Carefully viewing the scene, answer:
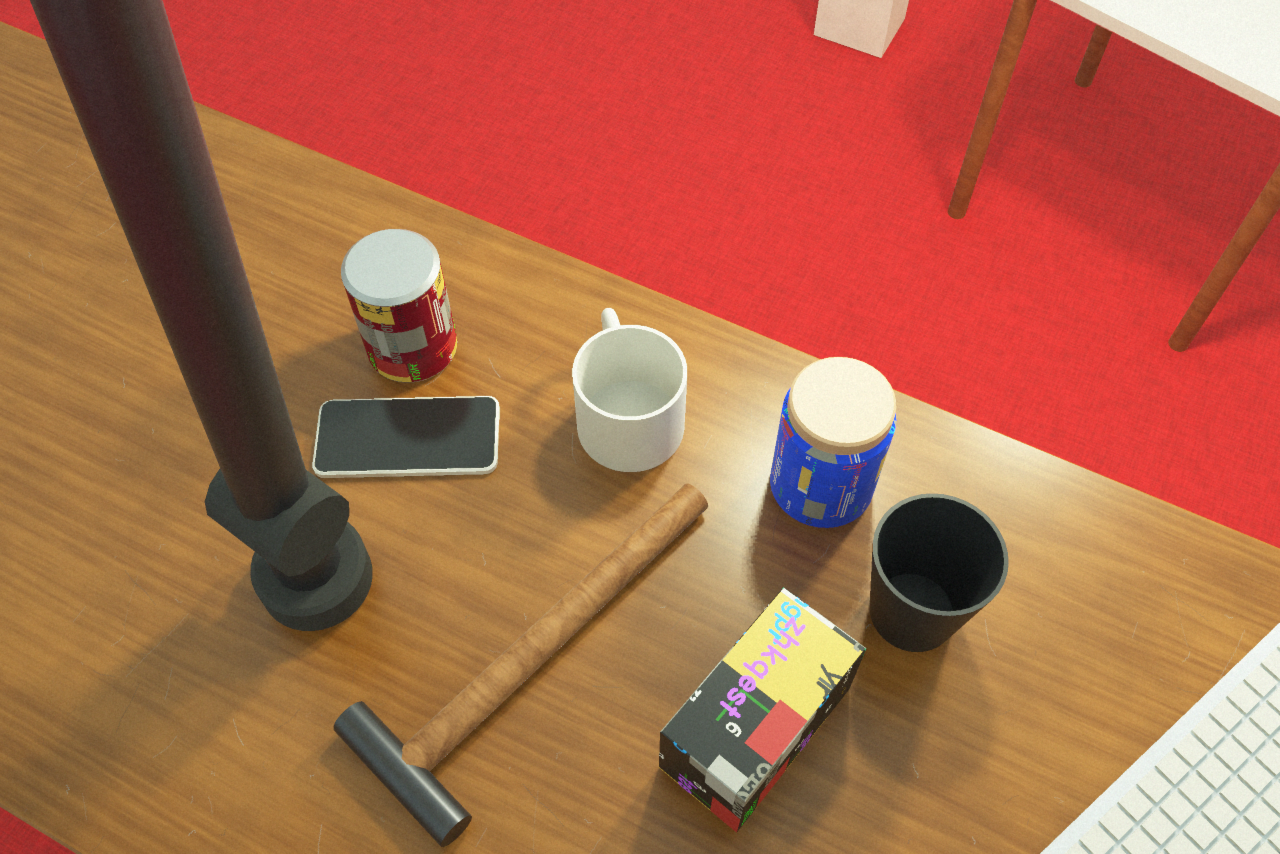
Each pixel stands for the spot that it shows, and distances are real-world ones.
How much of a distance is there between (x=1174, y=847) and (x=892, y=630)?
0.221 metres

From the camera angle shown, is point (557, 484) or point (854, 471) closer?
point (854, 471)

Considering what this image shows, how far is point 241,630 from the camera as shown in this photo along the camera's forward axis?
88.5cm

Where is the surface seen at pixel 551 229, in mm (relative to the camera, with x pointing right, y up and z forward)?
(-136, 304, 1891)

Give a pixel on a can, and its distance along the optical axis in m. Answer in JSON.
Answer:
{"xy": [400, 304], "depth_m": 0.905}

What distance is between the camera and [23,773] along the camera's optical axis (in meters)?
0.831

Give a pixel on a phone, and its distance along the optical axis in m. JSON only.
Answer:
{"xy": [407, 437], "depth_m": 0.959}

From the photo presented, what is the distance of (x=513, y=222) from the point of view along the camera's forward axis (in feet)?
6.228

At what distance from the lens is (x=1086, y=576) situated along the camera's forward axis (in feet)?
2.969

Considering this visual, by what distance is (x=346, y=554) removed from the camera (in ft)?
2.878

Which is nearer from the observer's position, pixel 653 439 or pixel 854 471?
pixel 854 471

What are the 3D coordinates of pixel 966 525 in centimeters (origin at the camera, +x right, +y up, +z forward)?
(22.3, -6.7, 83.8)

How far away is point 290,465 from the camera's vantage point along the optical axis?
2.450 ft

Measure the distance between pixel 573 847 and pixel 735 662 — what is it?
16.4cm

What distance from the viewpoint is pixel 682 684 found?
2.830ft

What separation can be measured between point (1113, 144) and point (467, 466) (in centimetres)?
145.2

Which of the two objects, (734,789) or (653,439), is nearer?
(734,789)

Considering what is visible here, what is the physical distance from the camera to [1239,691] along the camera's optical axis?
84.2cm

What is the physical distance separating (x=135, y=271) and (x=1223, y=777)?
92.9cm
